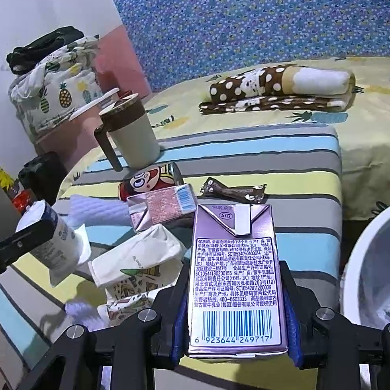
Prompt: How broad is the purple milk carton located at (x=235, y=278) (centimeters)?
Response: ~3.7 centimeters

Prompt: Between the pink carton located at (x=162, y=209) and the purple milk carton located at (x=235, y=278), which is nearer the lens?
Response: the purple milk carton

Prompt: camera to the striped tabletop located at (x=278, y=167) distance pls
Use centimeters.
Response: ~33.2 centimeters

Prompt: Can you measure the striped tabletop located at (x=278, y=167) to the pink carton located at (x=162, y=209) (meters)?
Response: ~0.174 meters

